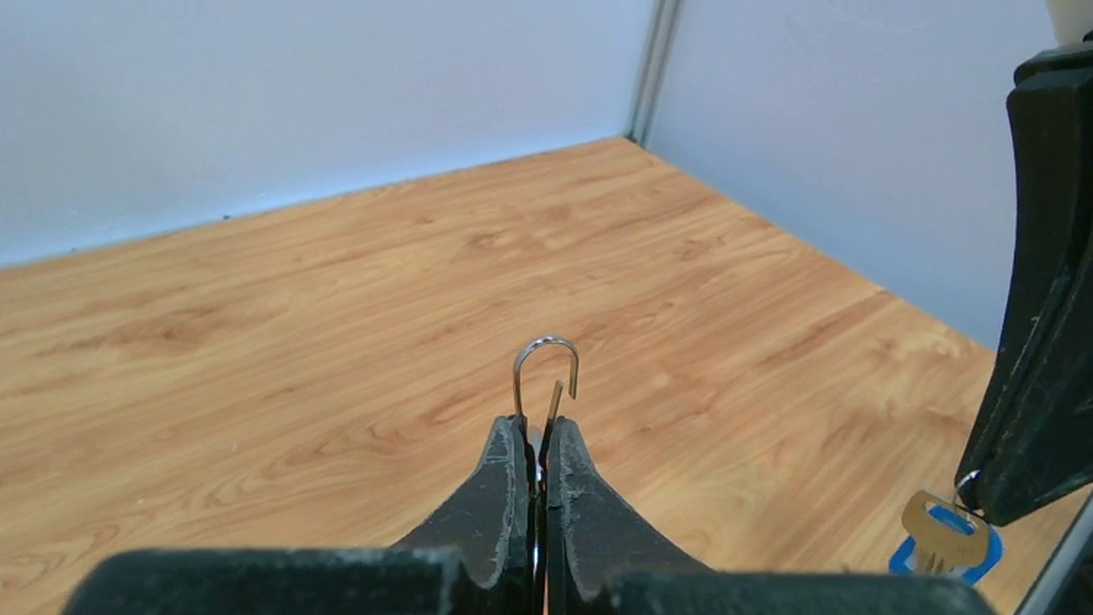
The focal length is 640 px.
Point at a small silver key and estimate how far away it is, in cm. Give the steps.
Location: (945, 548)
Opposite edges: (912, 536), (981, 521)
Size in pixels = sqrt((981 - 912)^2 + (536 - 521)^2) = 71 px
Physical size: about 2.0 cm
Depth = focal length * physical size / size in pixels = 640 * 2.0 / 71 = 18.0 cm
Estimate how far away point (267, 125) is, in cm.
64.4
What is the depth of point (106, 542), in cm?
37.6
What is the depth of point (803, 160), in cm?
82.4
